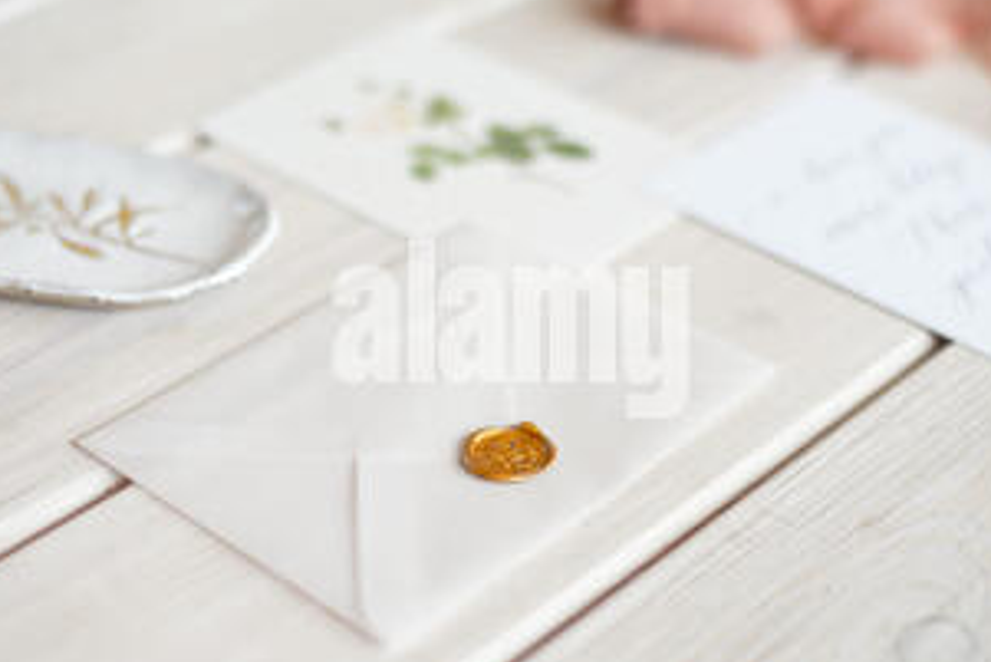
ok so the handwritten note card near (x=936, y=225) and the gold wax seal near (x=508, y=452), which one is further away from the camera in this shot
A) the gold wax seal
B) the handwritten note card
B
Measure the gold wax seal near (x=508, y=452) for me, longest side.
A) 1.3 centimetres
B) 2.5 centimetres
B
